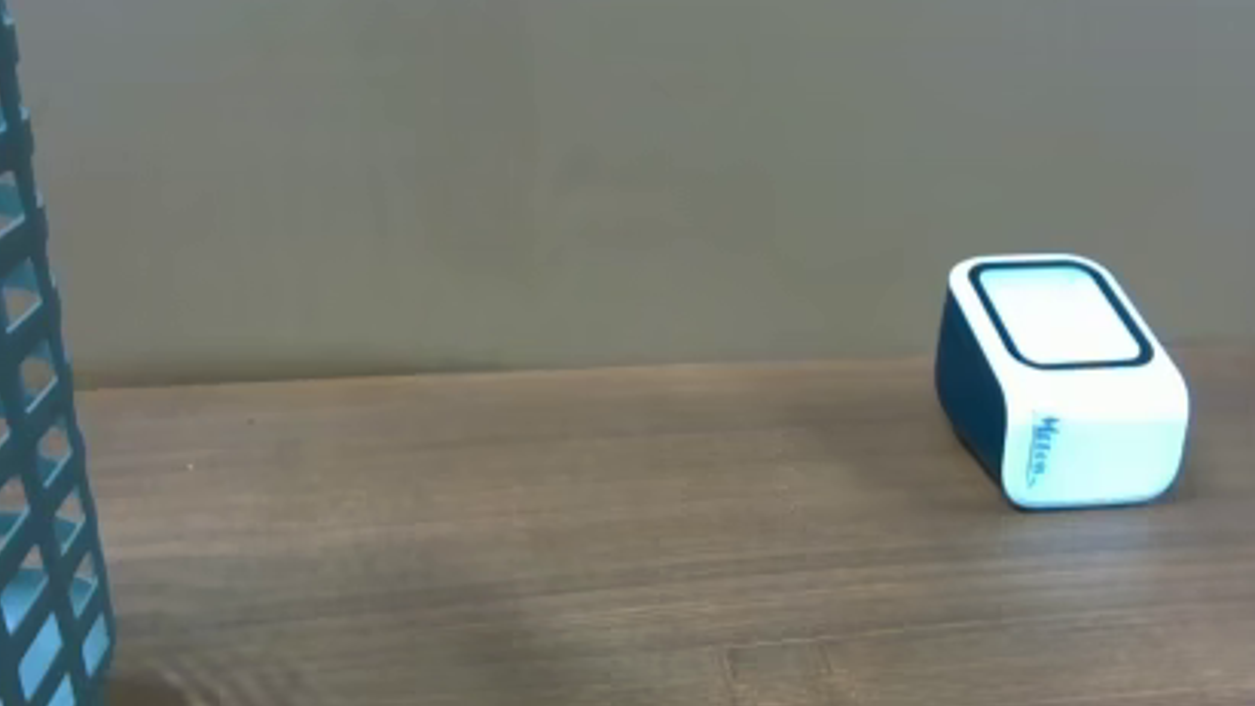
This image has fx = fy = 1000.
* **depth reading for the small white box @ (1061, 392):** 0.45 m
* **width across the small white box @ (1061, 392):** 0.12 m
